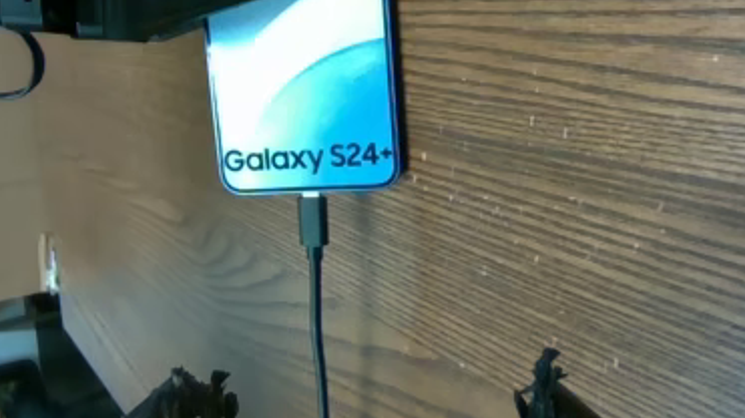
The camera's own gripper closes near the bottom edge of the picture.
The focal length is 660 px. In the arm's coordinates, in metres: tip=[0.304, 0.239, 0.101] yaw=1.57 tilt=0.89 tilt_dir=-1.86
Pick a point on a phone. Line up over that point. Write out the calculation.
Phone: at (300, 47)
Spot straight below the gripper: (719, 253)
Offset right in the image ≈ -0.151 m
Offset up in the image ≈ 0.049 m
Image right, in the arm's axes = (cos(yaw), sin(yaw)) = (cos(1.57), sin(1.57)) = (0.001, 1.000)
Image up, in the arm's axes = (-sin(yaw), cos(yaw)) = (-1.000, 0.001)
Move = offset right · image right + offset up · image up = -0.151 · (0.001, 1.000) + 0.049 · (-1.000, 0.001) = (-0.049, -0.151) m
Goal = tip + move = (0.304, 0.239) + (-0.049, -0.151) = (0.255, 0.088) m
Length of the move = √((-0.049)² + (-0.151)²) = 0.159 m
Lined up already (within 0.02 m)? 0.159 ≥ 0.02, so no
